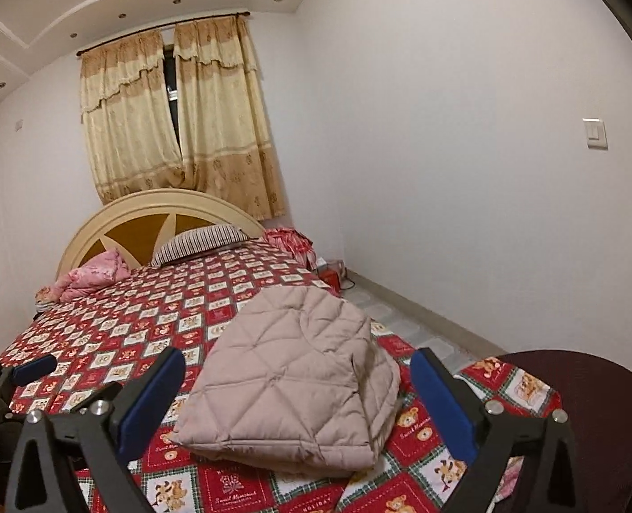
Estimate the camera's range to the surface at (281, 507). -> 0.22 m.
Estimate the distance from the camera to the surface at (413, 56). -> 1.06 m.
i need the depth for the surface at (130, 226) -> 1.70 m.
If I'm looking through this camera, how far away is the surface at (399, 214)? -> 1.63 m.
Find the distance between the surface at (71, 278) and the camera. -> 1.22 m.
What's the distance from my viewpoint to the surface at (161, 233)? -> 1.81 m.
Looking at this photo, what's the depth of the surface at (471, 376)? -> 0.36 m.
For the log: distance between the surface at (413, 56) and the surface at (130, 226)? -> 2.16 m.
